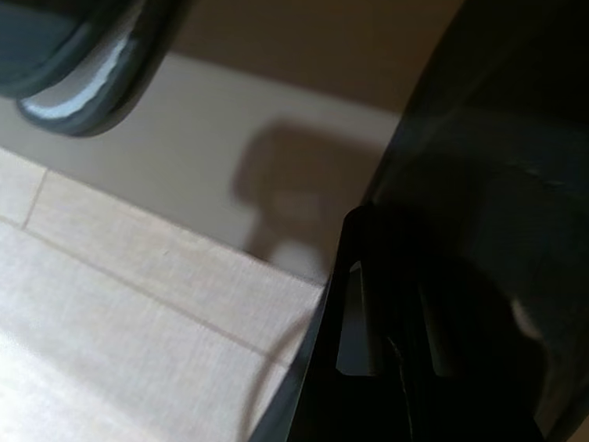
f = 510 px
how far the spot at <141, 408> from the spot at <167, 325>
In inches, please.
Approximately 2.0 inches.

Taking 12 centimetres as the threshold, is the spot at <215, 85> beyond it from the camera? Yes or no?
Yes.

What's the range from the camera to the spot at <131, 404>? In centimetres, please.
Approximately 30.2 centimetres.

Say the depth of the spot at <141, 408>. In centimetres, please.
Approximately 29.9 centimetres.

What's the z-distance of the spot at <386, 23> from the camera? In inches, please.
Approximately 7.4 inches.

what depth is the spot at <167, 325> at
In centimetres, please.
Approximately 30.1 centimetres.

